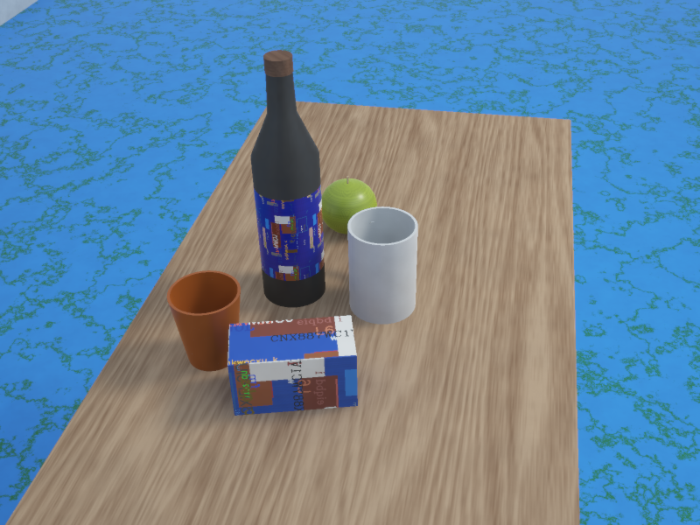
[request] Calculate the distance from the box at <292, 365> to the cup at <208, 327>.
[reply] Around 0.105 m, point to point.
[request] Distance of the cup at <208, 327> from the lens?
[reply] Looks like 0.896 m.
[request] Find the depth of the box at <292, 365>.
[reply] That's 0.853 m.
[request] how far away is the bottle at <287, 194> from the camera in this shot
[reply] Roughly 0.938 m from the viewpoint.
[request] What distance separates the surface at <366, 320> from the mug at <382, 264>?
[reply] Close to 0.087 m.
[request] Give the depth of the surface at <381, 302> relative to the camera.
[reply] I'd say 0.983 m.
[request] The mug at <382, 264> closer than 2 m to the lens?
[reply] Yes.
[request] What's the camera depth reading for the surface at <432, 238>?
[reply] Its depth is about 1.143 m.
